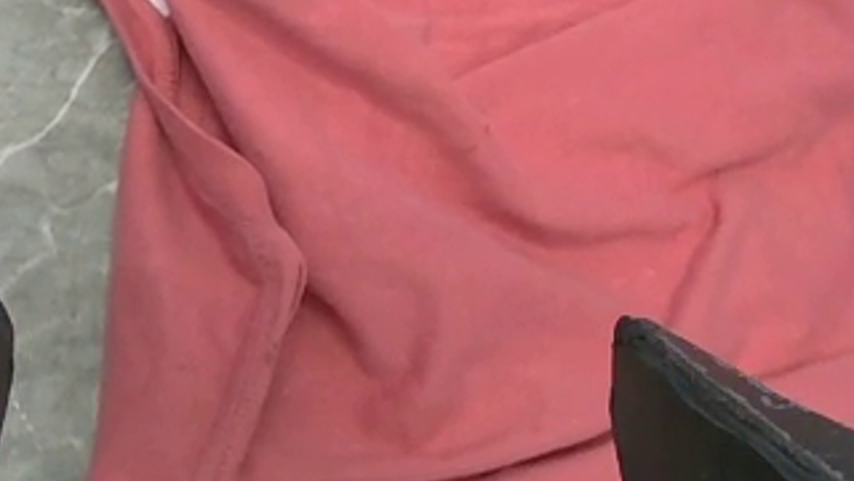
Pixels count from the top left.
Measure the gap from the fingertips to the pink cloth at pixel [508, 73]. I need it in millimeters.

Approximately 305 millimeters

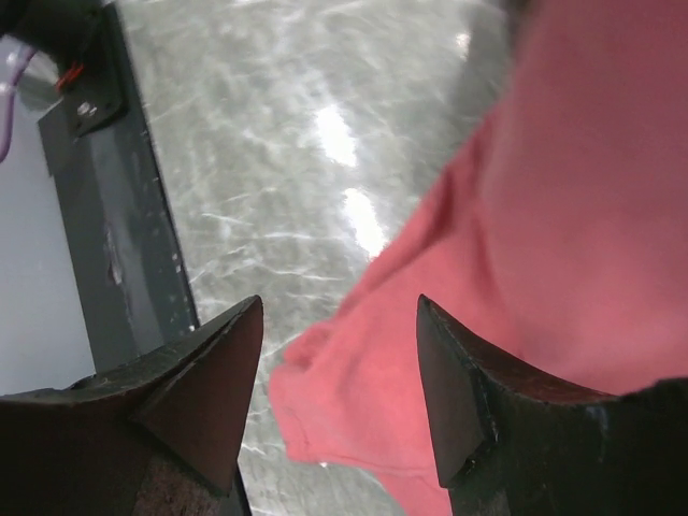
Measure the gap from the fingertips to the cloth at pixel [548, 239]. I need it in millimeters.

Approximately 109 millimeters

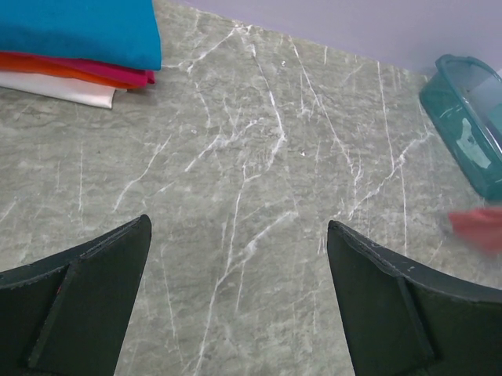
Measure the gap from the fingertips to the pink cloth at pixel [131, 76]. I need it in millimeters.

Approximately 313 millimeters

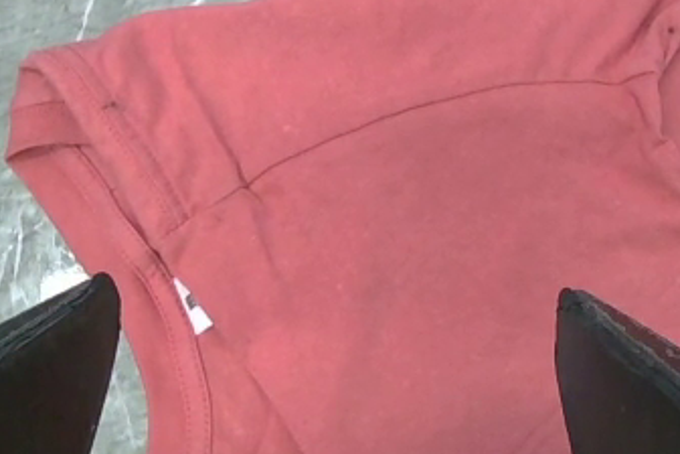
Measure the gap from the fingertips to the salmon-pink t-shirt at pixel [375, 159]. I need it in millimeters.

Approximately 187 millimeters

